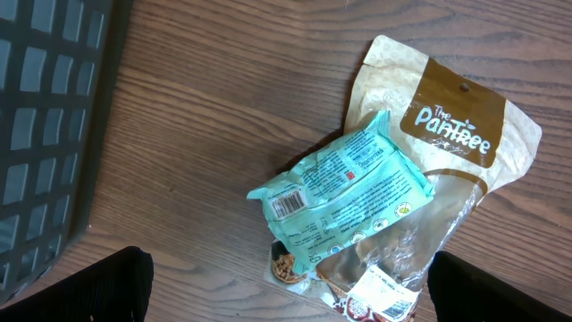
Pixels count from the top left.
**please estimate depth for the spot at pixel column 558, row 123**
Around 23.2cm

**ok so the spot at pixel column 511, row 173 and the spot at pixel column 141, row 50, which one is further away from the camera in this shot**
The spot at pixel column 141, row 50

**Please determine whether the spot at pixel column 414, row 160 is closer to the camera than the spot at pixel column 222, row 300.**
Yep

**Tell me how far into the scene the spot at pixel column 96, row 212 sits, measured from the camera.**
Around 29.0cm

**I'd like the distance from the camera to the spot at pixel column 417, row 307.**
Around 26.7cm

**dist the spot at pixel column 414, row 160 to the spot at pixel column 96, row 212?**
Around 30.1cm

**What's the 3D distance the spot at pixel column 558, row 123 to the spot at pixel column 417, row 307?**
Around 19.5cm

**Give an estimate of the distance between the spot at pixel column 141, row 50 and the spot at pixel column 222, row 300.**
Around 25.0cm

